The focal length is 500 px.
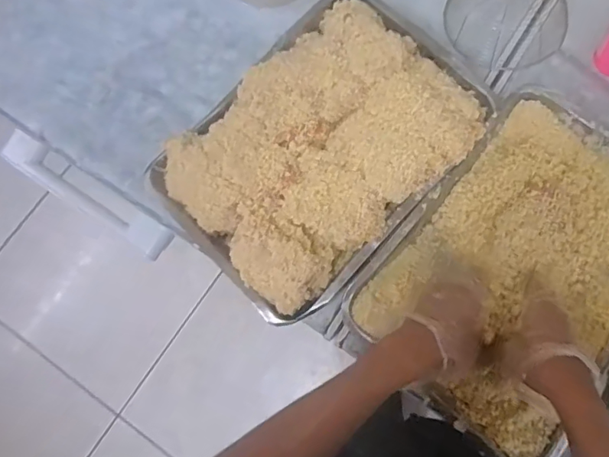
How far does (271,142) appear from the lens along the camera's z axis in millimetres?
611

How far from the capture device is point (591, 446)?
1.376 ft

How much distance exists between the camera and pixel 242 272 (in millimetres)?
593

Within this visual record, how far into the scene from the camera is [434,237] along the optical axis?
612 mm

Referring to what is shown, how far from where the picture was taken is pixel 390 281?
59.6cm

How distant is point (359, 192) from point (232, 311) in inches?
42.36

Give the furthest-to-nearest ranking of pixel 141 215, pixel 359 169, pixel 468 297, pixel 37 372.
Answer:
pixel 37 372, pixel 141 215, pixel 359 169, pixel 468 297

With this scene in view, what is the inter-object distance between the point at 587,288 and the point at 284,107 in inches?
17.01

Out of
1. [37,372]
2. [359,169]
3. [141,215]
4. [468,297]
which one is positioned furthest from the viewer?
[37,372]

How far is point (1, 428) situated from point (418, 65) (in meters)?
1.97

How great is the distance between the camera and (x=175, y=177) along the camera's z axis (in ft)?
2.06

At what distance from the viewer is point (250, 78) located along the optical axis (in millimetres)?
625

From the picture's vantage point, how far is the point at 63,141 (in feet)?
2.39

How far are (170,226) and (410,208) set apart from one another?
332 millimetres

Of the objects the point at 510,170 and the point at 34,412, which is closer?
the point at 510,170

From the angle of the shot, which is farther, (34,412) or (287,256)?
(34,412)

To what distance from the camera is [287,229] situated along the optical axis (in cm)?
59.1

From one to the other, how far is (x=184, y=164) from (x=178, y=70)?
18.1cm

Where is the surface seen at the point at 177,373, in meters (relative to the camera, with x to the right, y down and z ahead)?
(-0.359, 0.419, 1.576)

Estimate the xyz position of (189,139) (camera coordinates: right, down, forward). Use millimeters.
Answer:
(-138, -111, 629)

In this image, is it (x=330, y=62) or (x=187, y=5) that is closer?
(x=330, y=62)

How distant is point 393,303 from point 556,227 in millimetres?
219

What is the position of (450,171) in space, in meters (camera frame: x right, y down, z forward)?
(0.176, -0.068, 0.575)
